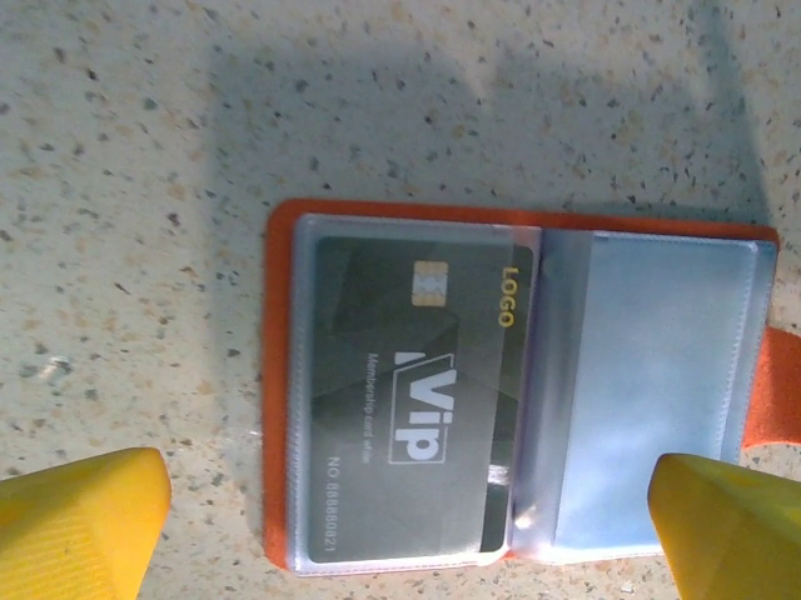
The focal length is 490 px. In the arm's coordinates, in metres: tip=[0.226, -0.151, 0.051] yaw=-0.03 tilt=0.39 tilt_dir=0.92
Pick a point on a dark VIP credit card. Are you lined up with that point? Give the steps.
Dark VIP credit card: pixel (413, 400)
Spot straight below the gripper: (379, 415)
Gap right in the image ≈ 0.009 m
Gap up in the image ≈ 0.003 m
Image right, in the arm's axes = (cos(yaw), sin(yaw)) = (cos(-0.03), sin(-0.03)) = (1.000, -0.030)
Image up, in the arm's axes = (-sin(yaw), cos(yaw)) = (0.030, 1.000)
Move = gap right · image right + gap up · image up = 0.009 · (1.000, -0.030) + 0.003 · (0.030, 1.000) = (0.009, 0.003) m
Target = tip + move = (0.226, -0.151) + (0.009, 0.003) = (0.235, -0.148) m
Length of the move = √(0.009² + 0.003²) = 0.009 m
Lined up (within 0.02 m)? 0.009 < 0.02, so yes
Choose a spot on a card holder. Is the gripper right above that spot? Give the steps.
Card holder: pixel (526, 389)
Spot straight below the gripper: (379, 415)
Gap right in the image ≈ 0.039 m
Gap up in the image ≈ 0.004 m
Image right, in the arm's axes = (cos(yaw), sin(yaw)) = (cos(-0.03), sin(-0.03)) = (1.000, -0.030)
Image up, in the arm's axes = (-sin(yaw), cos(yaw)) = (0.030, 1.000)
Move = gap right · image right + gap up · image up = 0.039 · (1.000, -0.030) + 0.004 · (0.030, 1.000) = (0.039, 0.003) m
Target = tip + move = (0.226, -0.151) + (0.039, 0.003) = (0.265, -0.148) m
Length of the move = √(0.039² + 0.003²) = 0.039 m
Lined up (within 0.02 m)? 0.039 ≥ 0.02, so no
